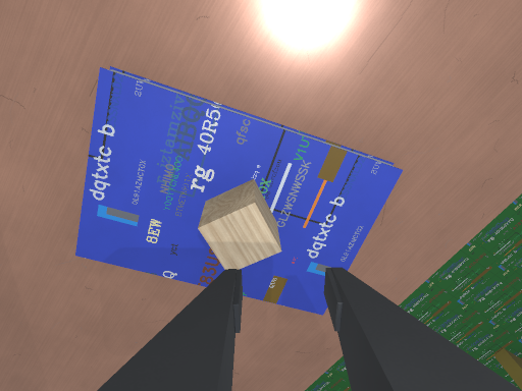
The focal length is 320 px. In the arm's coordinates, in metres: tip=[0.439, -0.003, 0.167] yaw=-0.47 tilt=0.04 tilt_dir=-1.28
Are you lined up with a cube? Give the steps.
Cube: pixel (240, 226)
Spot straight below the gripper: (270, 196)
Offset right in the picture ≈ -0.021 m
Offset up in the picture ≈ -0.002 m
Picture right, in the arm's axes = (cos(yaw), sin(yaw)) = (cos(-0.47), sin(-0.47)) = (0.892, -0.453)
Picture up, in the arm's axes = (-sin(yaw), cos(yaw)) = (0.453, 0.892)
Move = offset right × picture right + offset up × picture up = -0.021 × (0.892, -0.453) + (-0.002) × (0.453, 0.892) = (-0.020, 0.008) m
Target = tip + move = (0.439, -0.003) + (-0.020, 0.008) = (0.419, 0.005) m
Length of the move = √((-0.020)² + 0.008²) = 0.022 m
Lined up (within 0.02 m)? 0.022 ≥ 0.02, so no
